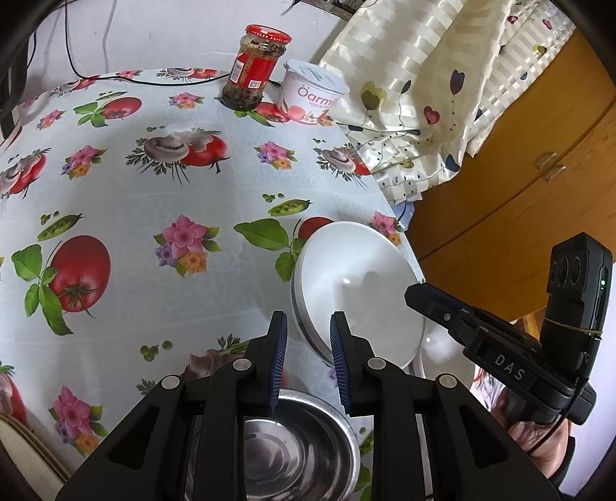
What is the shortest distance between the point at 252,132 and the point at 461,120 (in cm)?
43.4

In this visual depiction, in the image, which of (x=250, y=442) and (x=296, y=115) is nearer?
(x=250, y=442)

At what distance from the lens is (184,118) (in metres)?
0.24

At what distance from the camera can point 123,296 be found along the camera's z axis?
0.14 m

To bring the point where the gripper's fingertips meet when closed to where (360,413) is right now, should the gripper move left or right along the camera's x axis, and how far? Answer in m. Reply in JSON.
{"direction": "right", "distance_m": 0.018}

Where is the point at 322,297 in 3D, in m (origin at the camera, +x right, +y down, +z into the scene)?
(0.011, 0.027, 0.166)

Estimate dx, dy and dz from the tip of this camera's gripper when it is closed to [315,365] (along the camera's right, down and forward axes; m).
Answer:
(0.008, 0.054, 0.055)

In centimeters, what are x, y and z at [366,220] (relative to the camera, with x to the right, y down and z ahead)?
(7.9, -5.0, 30.1)

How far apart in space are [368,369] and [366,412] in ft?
0.05

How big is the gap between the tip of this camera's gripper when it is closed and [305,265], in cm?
3.3

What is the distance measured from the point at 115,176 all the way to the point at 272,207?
0.17 meters

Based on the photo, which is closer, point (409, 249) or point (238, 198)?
point (238, 198)

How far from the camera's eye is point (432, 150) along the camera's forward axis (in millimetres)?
483

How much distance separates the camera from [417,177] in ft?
1.60

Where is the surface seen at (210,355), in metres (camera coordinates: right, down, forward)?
(-0.070, 0.071, 0.153)

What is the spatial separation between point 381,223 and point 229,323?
0.769 ft

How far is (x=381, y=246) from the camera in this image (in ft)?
0.59

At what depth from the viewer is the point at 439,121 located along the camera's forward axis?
468mm

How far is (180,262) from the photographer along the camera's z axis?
17.2cm

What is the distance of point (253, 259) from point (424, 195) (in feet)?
3.03

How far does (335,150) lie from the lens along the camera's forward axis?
0.35 meters

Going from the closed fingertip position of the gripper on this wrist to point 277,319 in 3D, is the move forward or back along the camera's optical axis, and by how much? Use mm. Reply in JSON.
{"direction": "back", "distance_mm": 18}

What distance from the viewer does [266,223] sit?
227 millimetres

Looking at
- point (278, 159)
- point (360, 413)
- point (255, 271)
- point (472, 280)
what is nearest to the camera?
point (360, 413)

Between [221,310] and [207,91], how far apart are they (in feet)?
1.15

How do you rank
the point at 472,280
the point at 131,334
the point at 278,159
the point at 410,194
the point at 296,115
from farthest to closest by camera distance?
the point at 472,280 > the point at 410,194 > the point at 296,115 > the point at 278,159 > the point at 131,334

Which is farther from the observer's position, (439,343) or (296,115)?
(296,115)
